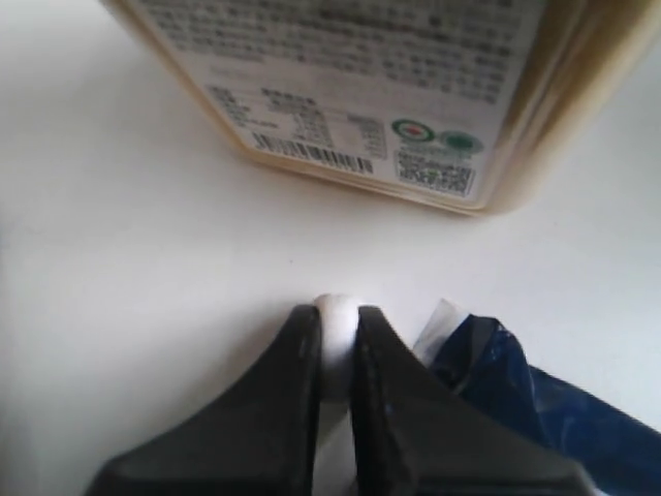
Let me know the depth of the blue packet near (515, 402).
[A] 21.3cm
[B] 10.5cm

[B] 10.5cm

At what distance from the camera does the spot at (58, 318) appear?
[A] 9.6cm
[B] 30.6cm
[C] 14.1cm
[D] 20.8cm

[C] 14.1cm

Camera distance of the spot at (627, 100)?
[A] 37.9cm
[B] 26.8cm
[C] 13.4cm
[D] 18.9cm

[C] 13.4cm

Am I right that the spot at (596, 119) is closer to the camera than the spot at (222, 69), or not?
[A] Yes
[B] No

[B] No

